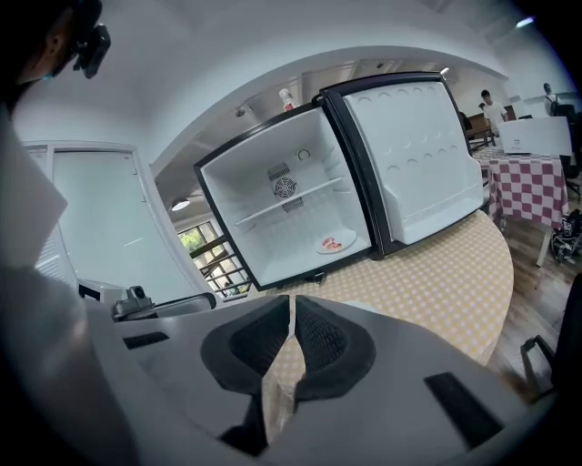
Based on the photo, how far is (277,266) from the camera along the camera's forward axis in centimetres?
50.2

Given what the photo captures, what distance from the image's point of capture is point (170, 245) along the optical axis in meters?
1.200

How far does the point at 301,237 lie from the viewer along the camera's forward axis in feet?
1.983

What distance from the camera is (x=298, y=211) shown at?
580mm

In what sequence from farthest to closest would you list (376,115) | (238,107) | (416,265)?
(238,107), (416,265), (376,115)

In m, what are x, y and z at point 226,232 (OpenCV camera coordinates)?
(-0.198, 0.008, 0.396)

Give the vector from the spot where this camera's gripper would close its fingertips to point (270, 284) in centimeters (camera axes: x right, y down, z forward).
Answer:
(-6.4, 13.2, 33.6)

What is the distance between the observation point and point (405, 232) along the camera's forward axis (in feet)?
0.865

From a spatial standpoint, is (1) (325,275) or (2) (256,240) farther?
(2) (256,240)

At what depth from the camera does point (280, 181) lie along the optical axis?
1.777 ft

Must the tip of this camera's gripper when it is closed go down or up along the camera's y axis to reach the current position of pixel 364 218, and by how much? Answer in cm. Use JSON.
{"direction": "up", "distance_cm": 8.4}

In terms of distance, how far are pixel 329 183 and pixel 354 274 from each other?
0.282 metres

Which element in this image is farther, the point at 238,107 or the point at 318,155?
the point at 238,107

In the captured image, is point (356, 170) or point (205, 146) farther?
point (205, 146)

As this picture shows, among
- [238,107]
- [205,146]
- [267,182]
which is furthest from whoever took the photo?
[205,146]

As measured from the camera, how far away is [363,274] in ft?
1.186

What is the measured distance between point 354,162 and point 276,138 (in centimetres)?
23.9

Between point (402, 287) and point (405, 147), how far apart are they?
33.2 cm

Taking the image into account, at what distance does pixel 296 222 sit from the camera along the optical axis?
0.593 meters

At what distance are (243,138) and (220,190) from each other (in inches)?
7.06

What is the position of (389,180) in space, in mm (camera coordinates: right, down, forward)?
(228, -114, 271)

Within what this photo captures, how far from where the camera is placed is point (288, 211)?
0.584 meters

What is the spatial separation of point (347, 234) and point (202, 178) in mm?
511

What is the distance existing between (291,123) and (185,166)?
3.826m

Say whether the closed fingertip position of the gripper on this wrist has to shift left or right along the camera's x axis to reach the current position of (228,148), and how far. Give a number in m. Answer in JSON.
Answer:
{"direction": "left", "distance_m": 0.167}

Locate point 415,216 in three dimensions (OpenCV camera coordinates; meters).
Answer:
(0.282, -0.031, 0.252)

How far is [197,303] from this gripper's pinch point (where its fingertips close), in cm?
9.7
